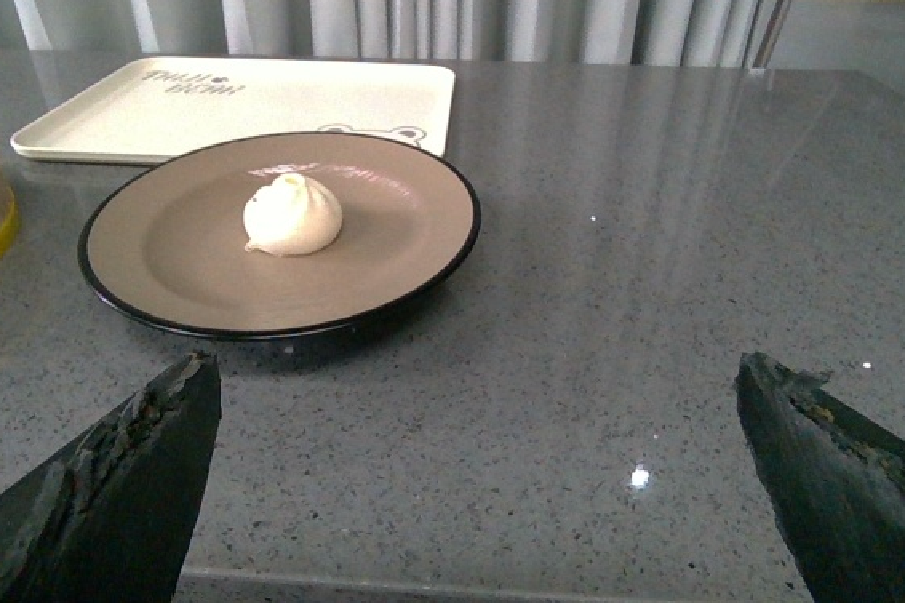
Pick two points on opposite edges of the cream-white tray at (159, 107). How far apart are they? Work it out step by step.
Actual size ≈ 39.0 cm
Opposite edges: (46, 114), (450, 100)
Apparent size = sqrt((450 - 46)^2 + (114 - 100)^2) = 404 px
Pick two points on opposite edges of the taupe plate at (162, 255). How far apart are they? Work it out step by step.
Actual size ≈ 21.5 cm
Opposite edges: (79, 255), (478, 217)
Apparent size = sqrt((478 - 79)^2 + (255 - 217)^2) = 401 px
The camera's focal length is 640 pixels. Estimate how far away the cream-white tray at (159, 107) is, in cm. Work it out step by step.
Depth = focal length * actual size / apparent size = 640 * 39.0 / 404 = 61.8 cm
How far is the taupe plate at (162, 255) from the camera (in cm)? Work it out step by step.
Depth = focal length * actual size / apparent size = 640 * 21.5 / 401 = 34.3 cm
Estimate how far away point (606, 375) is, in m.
0.32
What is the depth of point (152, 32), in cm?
81.3
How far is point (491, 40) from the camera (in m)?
0.81
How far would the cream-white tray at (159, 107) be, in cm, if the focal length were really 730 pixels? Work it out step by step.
Depth = focal length * actual size / apparent size = 730 * 39.0 / 404 = 70.5 cm
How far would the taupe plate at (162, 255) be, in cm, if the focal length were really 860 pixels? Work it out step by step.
Depth = focal length * actual size / apparent size = 860 * 21.5 / 401 = 46.1 cm
